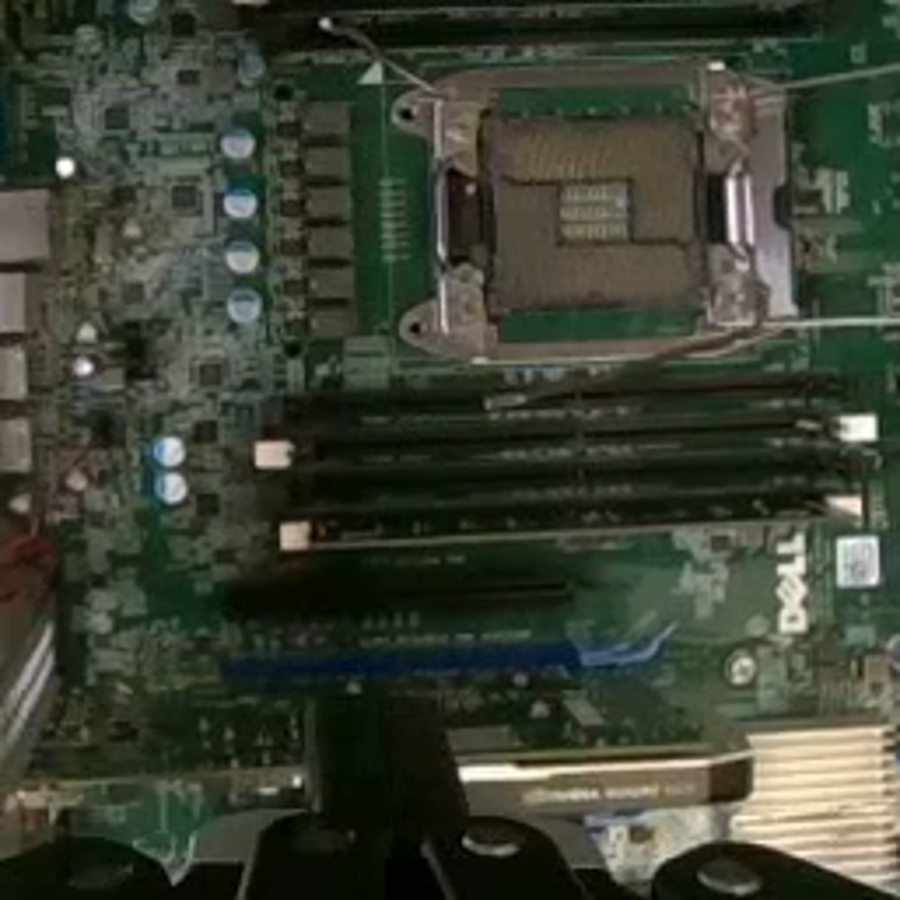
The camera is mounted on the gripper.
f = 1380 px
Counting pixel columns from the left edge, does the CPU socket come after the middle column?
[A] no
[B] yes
B
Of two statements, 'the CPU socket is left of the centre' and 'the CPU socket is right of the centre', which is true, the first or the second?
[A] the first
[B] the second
B
